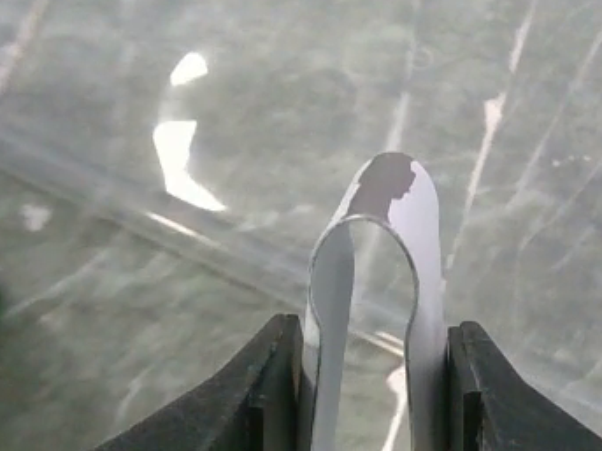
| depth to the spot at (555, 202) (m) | 0.313 |
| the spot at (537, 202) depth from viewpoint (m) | 0.314 |
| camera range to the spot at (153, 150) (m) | 0.354 |
